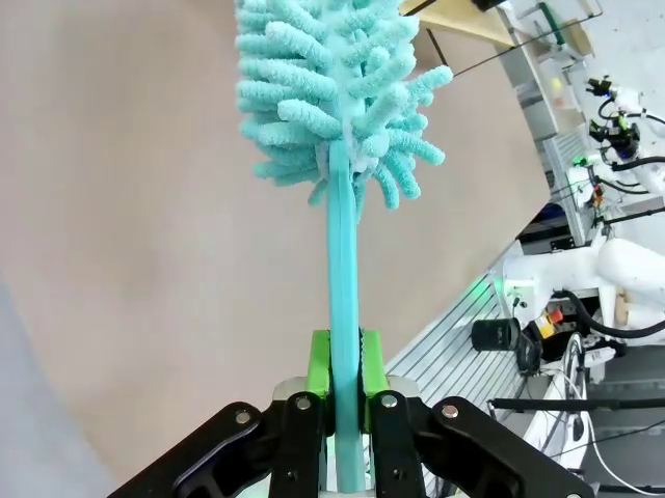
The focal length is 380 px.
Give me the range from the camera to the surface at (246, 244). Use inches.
approximately 14.9 in
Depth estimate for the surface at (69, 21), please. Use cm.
approximately 26.8 cm
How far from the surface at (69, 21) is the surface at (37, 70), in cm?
approximately 7.0 cm
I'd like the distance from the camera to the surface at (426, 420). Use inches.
approximately 3.8 in
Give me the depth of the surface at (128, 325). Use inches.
approximately 11.5 in
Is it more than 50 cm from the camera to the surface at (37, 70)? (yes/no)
no
